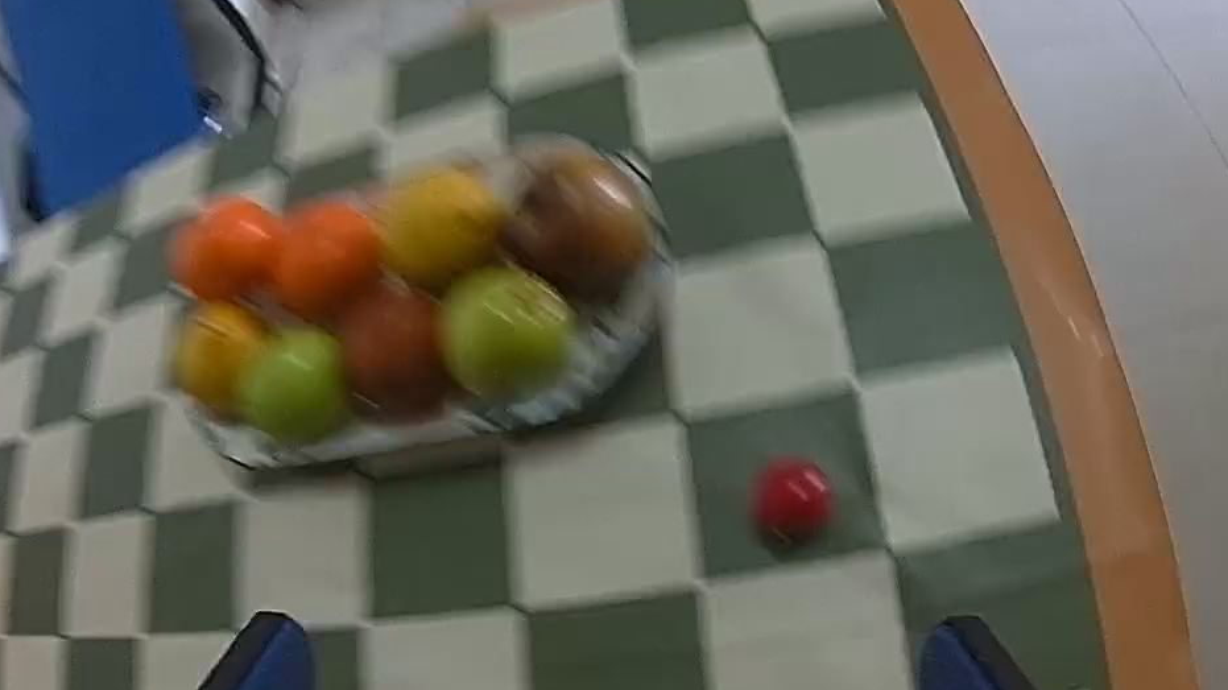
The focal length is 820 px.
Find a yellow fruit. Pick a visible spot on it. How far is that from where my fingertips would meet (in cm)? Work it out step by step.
Where the fingertips would meet: at (620, 621), depth ≈ 12.9 cm
Yellow fruit: at (439, 224), depth ≈ 35.0 cm
Forward = object depth - fingertip depth = 35.0 - 12.9 = 22.1 cm
Right of the fingertips ≈ -7.8 cm
Down from the fingertips ≈ -11.3 cm
Straight-line distance = √(forward² + right² + down²) = √(22.1² + (-7.8)² + (-11.3)²) = 26.0 cm
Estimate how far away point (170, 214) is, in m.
0.509
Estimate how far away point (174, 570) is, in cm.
39.6
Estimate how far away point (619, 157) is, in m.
0.414
